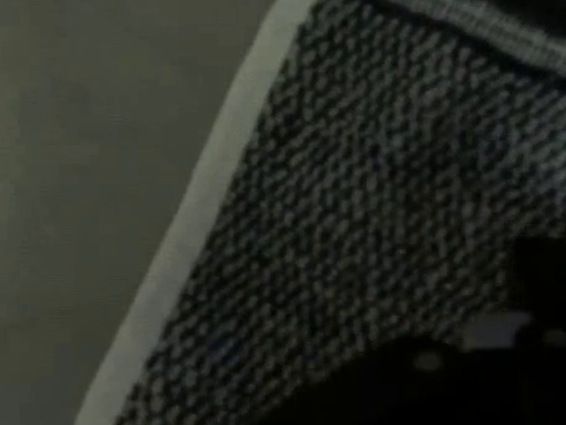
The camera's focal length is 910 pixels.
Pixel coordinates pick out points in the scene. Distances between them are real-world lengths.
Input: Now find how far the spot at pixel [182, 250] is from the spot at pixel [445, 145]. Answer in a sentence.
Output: Going straight from the spot at pixel [445, 145] to the spot at pixel [182, 250] covers 59 millimeters.
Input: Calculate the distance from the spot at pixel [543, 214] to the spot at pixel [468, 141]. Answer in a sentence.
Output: The spot at pixel [543, 214] and the spot at pixel [468, 141] sit about 21 millimeters from each other.
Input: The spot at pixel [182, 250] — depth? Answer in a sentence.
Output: From where the picture was taken, the spot at pixel [182, 250] is about 193 millimeters away.
